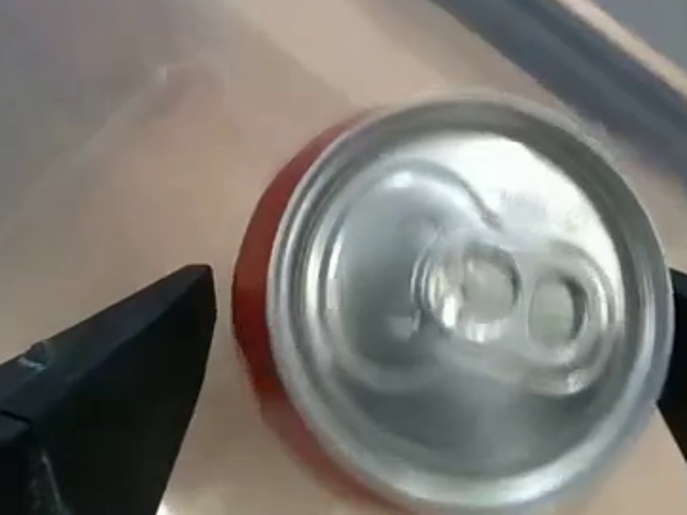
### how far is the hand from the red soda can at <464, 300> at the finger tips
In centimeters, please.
3.2 centimetres

